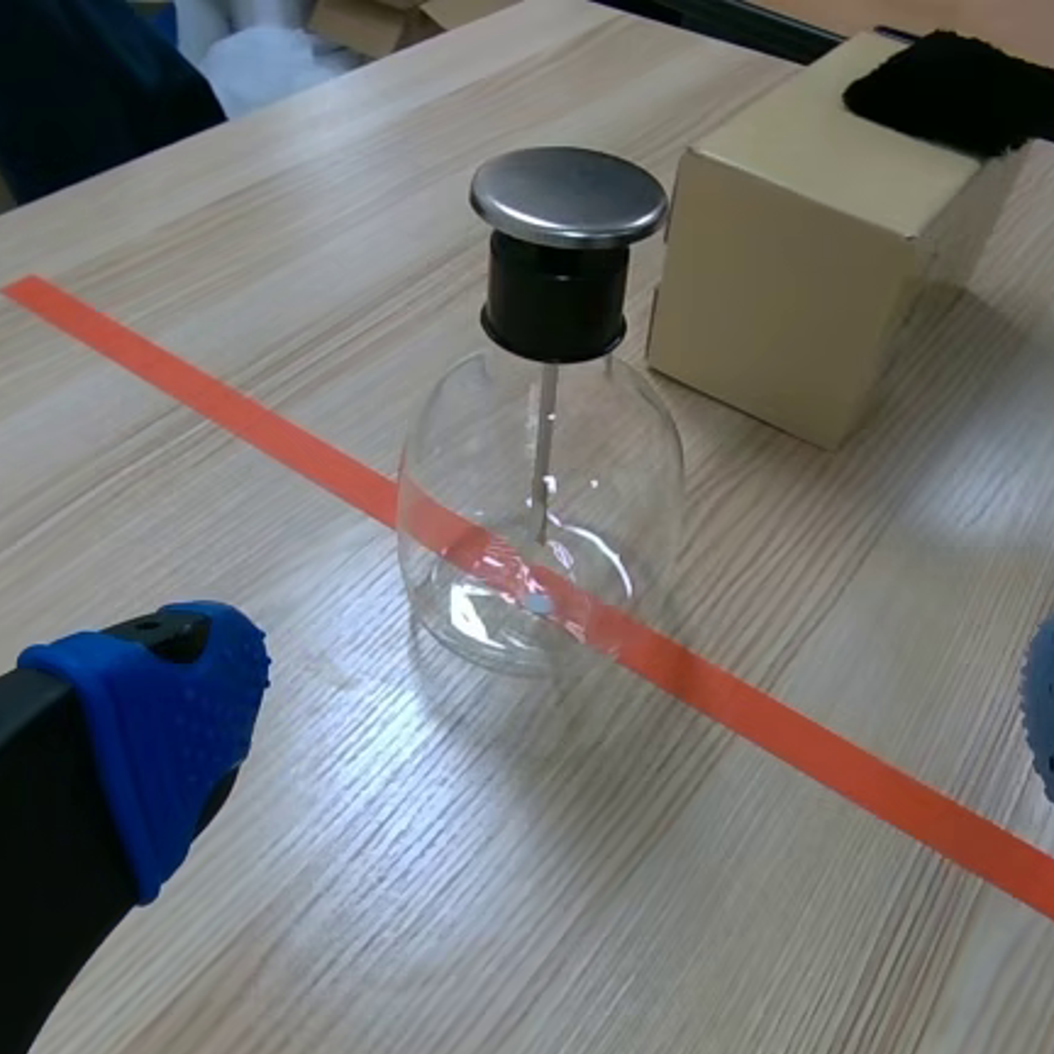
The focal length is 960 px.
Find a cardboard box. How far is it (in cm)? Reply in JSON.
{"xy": [820, 218], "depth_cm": 35.3}
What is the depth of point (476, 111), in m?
0.601
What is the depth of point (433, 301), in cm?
46.7
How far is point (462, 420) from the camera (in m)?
0.275
